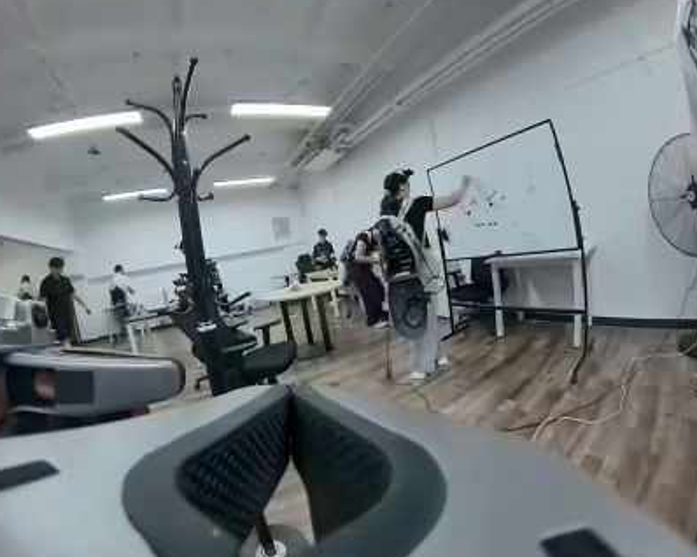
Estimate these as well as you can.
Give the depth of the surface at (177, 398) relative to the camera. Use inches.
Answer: 80.3 in
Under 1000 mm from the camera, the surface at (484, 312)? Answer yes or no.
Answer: no
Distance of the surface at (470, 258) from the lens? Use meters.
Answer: 2.355 m
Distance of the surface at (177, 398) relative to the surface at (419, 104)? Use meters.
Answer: 4.536 m
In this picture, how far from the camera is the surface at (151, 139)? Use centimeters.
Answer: 306.7 cm
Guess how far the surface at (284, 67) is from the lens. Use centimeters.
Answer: 278.2 cm
